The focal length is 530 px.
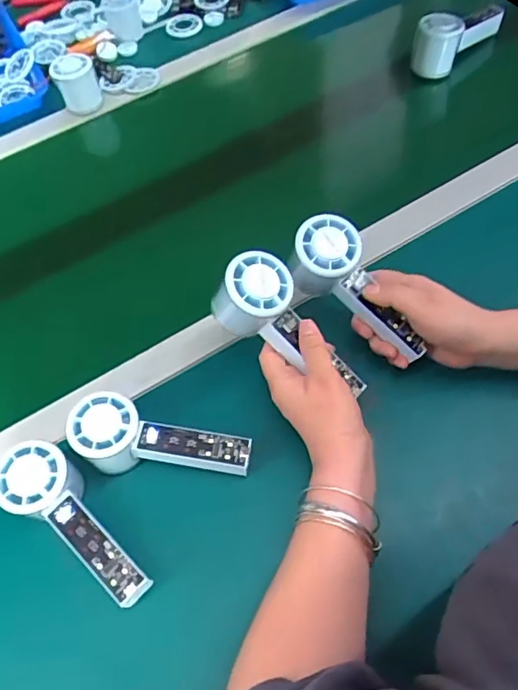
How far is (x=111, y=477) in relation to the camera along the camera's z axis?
1.527ft

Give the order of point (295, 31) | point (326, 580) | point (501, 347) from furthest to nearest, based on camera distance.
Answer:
point (295, 31) > point (501, 347) > point (326, 580)

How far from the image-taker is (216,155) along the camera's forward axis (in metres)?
0.700

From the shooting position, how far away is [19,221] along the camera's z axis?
0.818m

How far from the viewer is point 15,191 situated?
0.785m

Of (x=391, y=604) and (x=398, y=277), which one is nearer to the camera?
(x=391, y=604)

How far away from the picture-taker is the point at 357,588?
1.175 ft

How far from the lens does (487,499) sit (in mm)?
464

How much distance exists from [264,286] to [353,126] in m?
0.406

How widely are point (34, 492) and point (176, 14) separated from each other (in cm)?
89.0

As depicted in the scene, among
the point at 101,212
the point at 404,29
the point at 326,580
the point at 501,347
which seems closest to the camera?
the point at 326,580

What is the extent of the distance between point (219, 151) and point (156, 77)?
0.235 meters

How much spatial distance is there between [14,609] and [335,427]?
0.960 feet

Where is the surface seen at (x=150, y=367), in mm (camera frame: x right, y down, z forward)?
(-108, 22, 523)

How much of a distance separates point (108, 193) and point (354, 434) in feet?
2.200

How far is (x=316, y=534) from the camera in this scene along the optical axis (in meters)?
0.378

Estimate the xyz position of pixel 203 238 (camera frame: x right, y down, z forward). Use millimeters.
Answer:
(-80, -154, 764)

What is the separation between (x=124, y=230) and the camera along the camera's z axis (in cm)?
69.0

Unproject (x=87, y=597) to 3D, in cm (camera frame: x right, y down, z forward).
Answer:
(-13.7, 20.2, 41.5)

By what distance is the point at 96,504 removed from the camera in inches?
17.97

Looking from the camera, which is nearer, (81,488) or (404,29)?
(81,488)

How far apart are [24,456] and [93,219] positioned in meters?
0.352

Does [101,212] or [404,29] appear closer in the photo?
[101,212]
